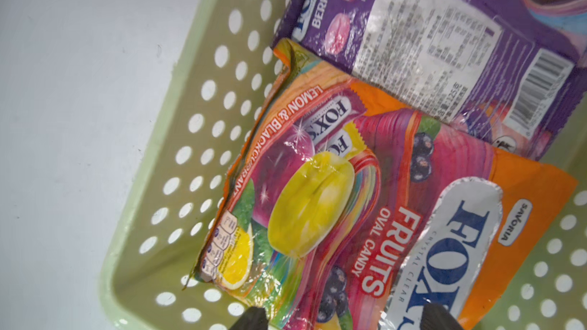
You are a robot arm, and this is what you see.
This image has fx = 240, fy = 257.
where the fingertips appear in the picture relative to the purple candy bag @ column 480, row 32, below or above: Below
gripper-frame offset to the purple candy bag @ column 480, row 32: Right 0.07 m, up 0.09 m and forward 0.07 m
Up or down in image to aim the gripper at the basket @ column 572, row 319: Down
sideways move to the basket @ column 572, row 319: Right 0.11 m
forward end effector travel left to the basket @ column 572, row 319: 0.01 m
